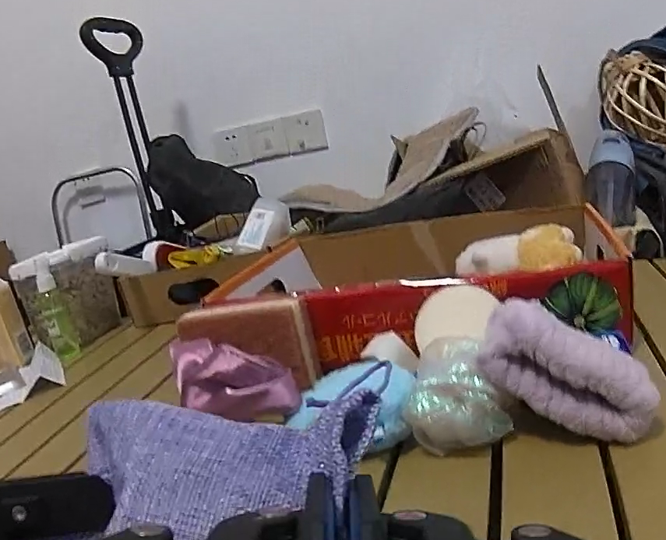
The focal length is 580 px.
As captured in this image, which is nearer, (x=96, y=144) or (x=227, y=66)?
(x=227, y=66)

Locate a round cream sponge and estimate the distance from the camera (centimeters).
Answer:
[454,316], 34.8 centimeters

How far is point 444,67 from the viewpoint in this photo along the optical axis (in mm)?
1125

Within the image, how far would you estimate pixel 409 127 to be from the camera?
46.33 inches

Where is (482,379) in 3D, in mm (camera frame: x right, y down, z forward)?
(79, 57, 295)

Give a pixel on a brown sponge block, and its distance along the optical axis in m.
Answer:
(250,327), 0.415 m

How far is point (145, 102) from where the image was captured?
4.284 feet

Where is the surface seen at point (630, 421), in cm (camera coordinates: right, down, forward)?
(15.5, 7.5, 26.5)

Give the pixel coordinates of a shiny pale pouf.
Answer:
(454, 404)

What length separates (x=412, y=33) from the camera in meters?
1.124

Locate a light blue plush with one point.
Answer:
[391, 405]

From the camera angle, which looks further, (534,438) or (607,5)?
(607,5)

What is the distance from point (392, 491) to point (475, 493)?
44 millimetres

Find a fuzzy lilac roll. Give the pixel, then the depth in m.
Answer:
(571, 378), 0.272 m

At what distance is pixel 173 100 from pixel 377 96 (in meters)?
0.478

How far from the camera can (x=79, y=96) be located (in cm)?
134.3

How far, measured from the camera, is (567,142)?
0.786 metres

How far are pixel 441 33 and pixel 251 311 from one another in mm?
913

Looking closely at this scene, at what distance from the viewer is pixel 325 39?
117.3 cm

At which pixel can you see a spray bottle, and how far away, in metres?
(53, 311), 0.657 metres

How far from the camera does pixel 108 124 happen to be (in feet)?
4.406

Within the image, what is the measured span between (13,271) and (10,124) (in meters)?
0.959

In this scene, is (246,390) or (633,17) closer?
(246,390)
